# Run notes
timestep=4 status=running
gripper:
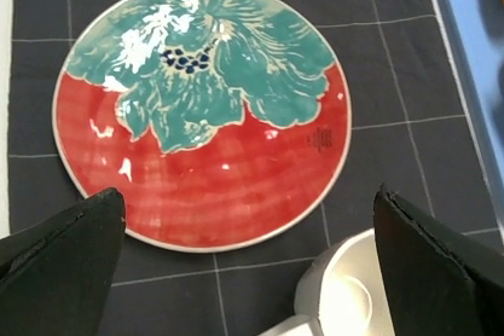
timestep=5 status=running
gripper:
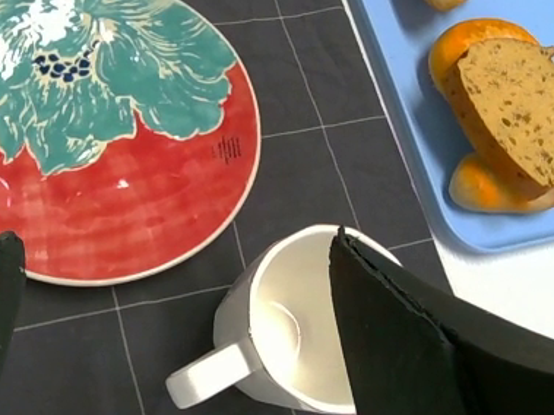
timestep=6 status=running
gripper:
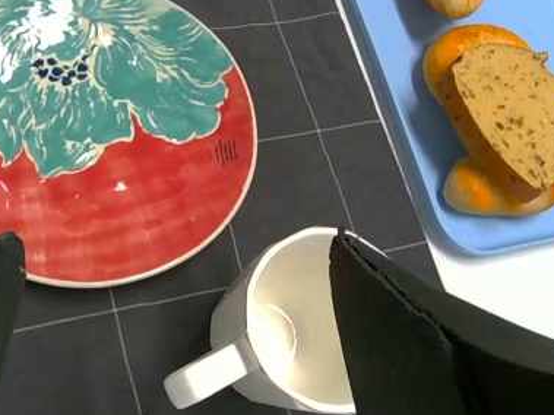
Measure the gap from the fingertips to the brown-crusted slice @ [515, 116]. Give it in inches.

The fingertips are 13 inches from the brown-crusted slice @ [515, 116].

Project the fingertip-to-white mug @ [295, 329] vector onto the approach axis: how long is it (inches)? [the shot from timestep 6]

3 inches forward.

